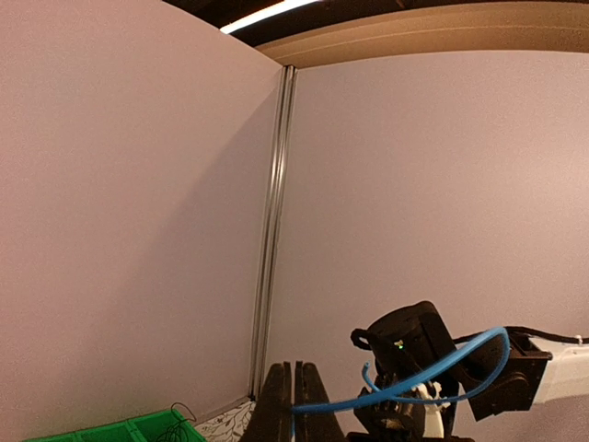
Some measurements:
Say which is nearer to the lens: pixel column 402, row 51 or pixel column 62, row 52.
pixel column 62, row 52
What depth would a depth sensor at the camera report for pixel column 416, row 219 in inches? Round it.
about 24 inches
Depth comparison between pixel column 137, row 340 and pixel column 358, row 170: which is farther?
pixel column 358, row 170
What distance separates pixel column 218, row 355 from the camera in inches? Round it.
about 29 inches
what depth is pixel column 201, row 297 at
[inches] Round it.
about 26 inches
